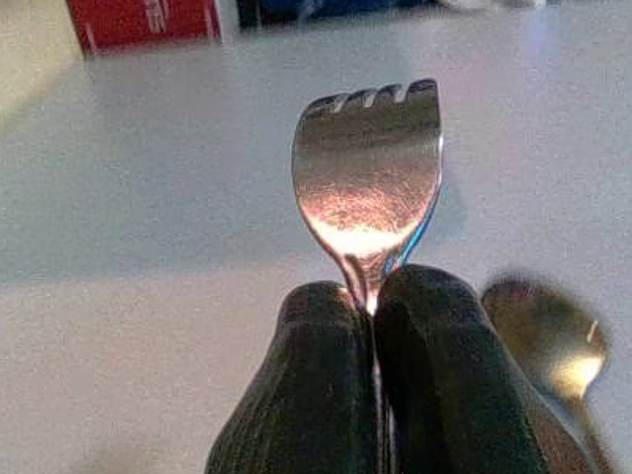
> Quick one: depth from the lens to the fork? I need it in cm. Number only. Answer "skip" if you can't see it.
12.5
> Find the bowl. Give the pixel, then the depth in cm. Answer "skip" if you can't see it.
skip
